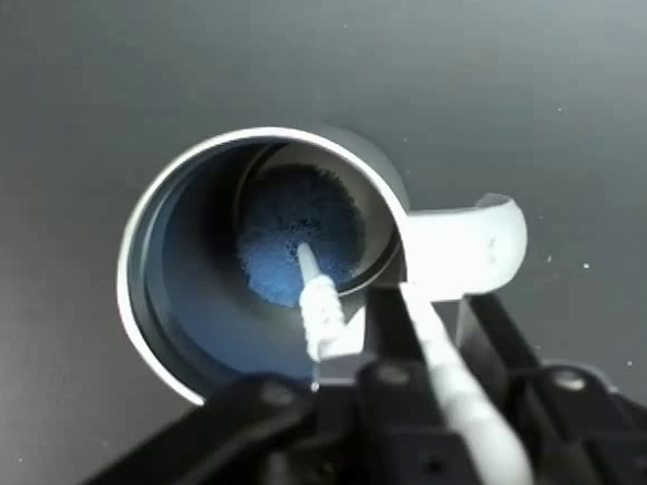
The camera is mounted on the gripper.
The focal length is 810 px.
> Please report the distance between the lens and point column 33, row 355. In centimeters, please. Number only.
48.2
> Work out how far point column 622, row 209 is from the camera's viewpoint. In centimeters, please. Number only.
44.6
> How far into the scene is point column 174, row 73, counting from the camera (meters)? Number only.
0.454
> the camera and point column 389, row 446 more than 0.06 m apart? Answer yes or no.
yes
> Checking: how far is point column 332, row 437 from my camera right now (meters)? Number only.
0.120
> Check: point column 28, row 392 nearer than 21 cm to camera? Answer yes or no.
no
